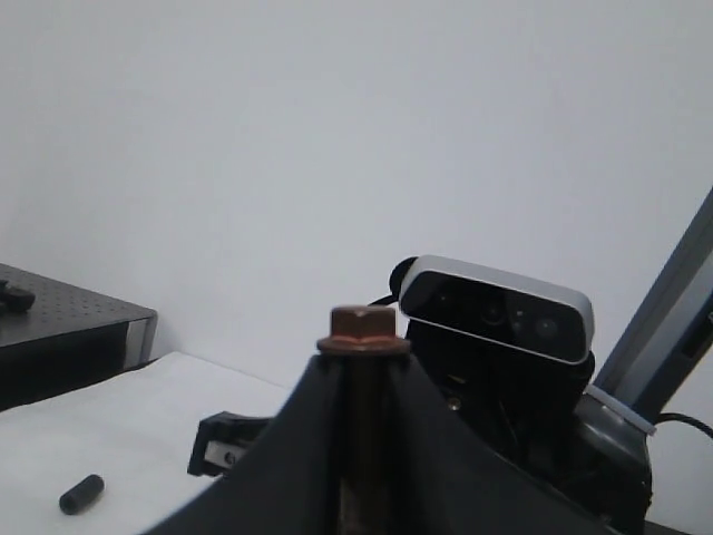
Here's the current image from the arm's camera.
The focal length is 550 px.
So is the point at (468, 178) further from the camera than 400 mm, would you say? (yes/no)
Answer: yes
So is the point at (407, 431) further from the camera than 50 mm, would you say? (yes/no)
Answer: yes
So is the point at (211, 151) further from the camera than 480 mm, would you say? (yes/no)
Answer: yes
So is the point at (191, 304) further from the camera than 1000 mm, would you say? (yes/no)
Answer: no
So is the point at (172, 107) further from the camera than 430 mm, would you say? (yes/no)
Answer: yes
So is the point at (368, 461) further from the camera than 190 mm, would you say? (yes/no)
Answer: no
